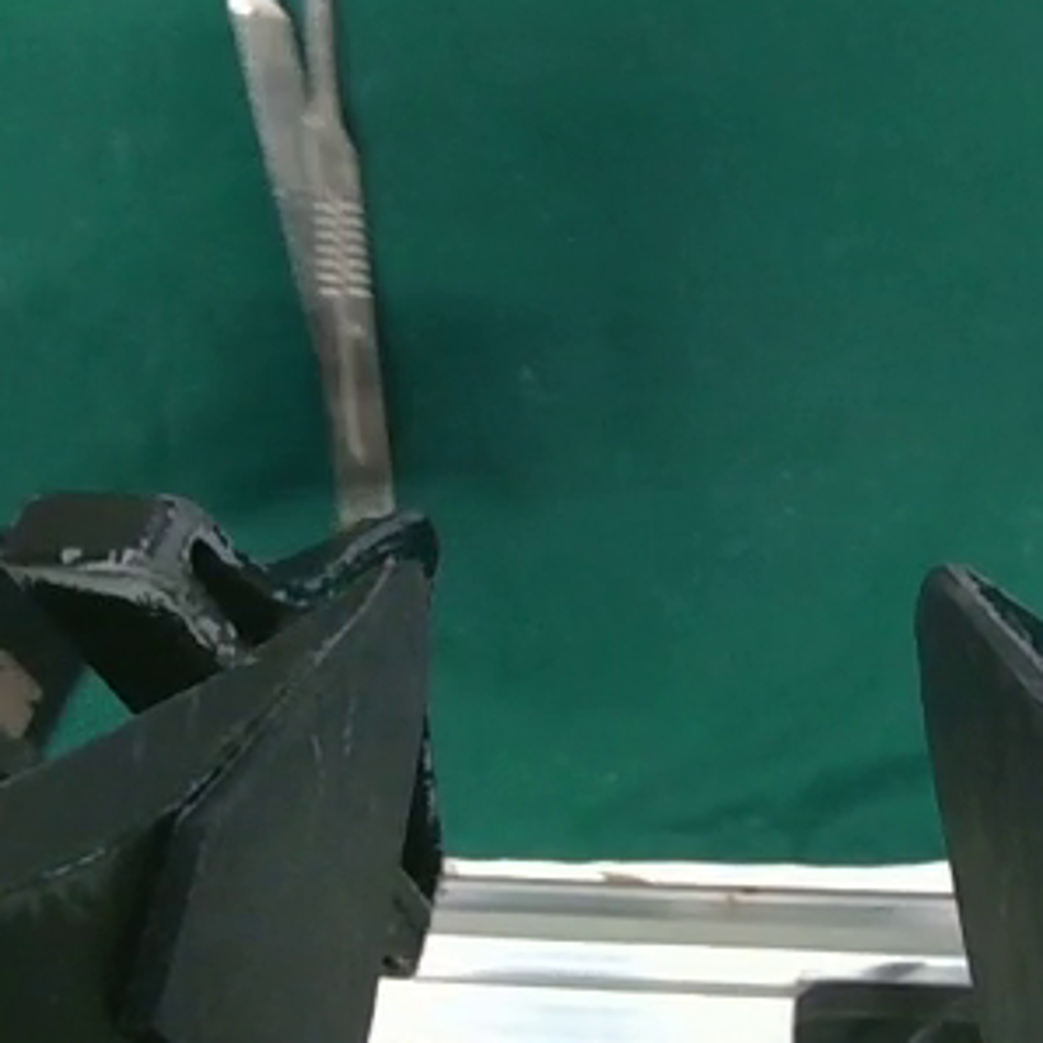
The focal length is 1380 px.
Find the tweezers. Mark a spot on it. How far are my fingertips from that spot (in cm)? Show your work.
Where the fingertips would meet: pixel (669, 597), depth: about 14.9 cm
Tweezers: pixel (292, 78), depth: about 26.6 cm
Forward = object depth - fingertip depth = 26.6 - 14.9 = 11.7 cm
Right of the fingertips: about -7.4 cm
Down from the fingertips: about -8.6 cm
Distance = sqrt(forward^2 + right^2 + down^2) = sqrt(11.7^2 + (-7.4)^2 + (-8.6)^2) = 16.3 cm
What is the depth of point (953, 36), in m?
0.252
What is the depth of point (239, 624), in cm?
17.0
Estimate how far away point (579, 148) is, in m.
0.267
